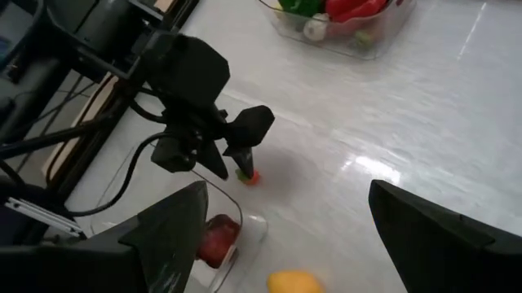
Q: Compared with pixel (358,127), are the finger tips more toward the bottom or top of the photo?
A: Bottom.
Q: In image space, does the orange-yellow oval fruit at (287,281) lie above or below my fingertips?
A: Below.
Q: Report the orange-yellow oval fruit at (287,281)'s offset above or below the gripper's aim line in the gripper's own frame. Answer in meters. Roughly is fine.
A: 0.23 m down.
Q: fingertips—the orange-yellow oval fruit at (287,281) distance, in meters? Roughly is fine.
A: Approximately 0.28 m.
